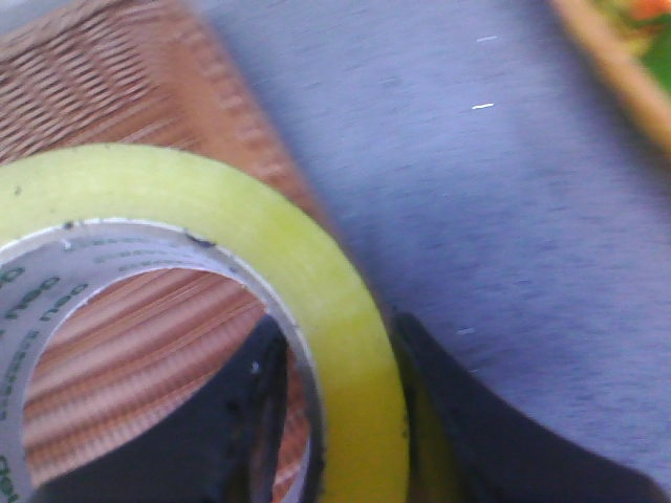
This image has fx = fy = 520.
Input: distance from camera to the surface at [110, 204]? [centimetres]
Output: 9.7
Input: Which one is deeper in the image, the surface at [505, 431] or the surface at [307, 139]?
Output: surface at [307, 139]
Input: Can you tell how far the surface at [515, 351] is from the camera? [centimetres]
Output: 26.5
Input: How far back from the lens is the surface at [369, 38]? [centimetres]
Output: 34.0
